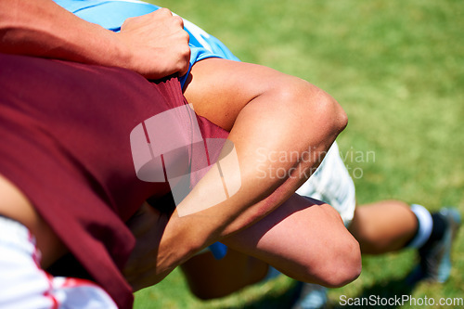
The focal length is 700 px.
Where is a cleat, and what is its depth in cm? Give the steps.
Pixel: (438, 252)
Endpoints: (425, 279), (457, 211)
Size in the image = √((457 - 425)² + (279 - 211)²) = 75 px
True size ≈ 23.5 cm
Depth = focal length × true size / size in the image = 700 × 23.5 / 75 = 219.3 cm
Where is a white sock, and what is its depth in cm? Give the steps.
Pixel: (422, 226)
Endpoints: (419, 247), (422, 206)
Size in the image = √((422 - 419)² + (247 - 206)²) = 41 px
True size ≈ 12.5 cm
Depth = focal length × true size / size in the image = 700 × 12.5 / 41 = 213.4 cm
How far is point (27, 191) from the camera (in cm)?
120.1
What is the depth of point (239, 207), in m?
1.37
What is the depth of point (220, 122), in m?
1.50
